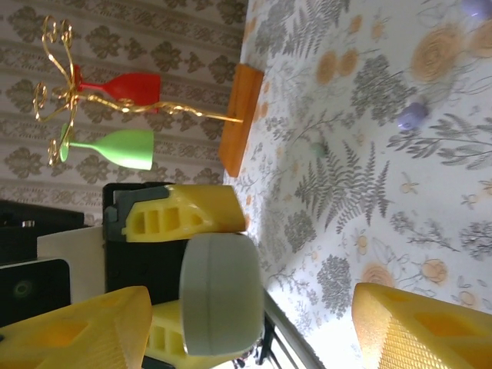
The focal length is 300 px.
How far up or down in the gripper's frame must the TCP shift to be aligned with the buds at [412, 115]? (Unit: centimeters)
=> up by 2.3 cm
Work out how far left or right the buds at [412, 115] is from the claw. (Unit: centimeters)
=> right by 12.6 cm
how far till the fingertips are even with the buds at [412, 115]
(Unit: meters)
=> 0.158 m
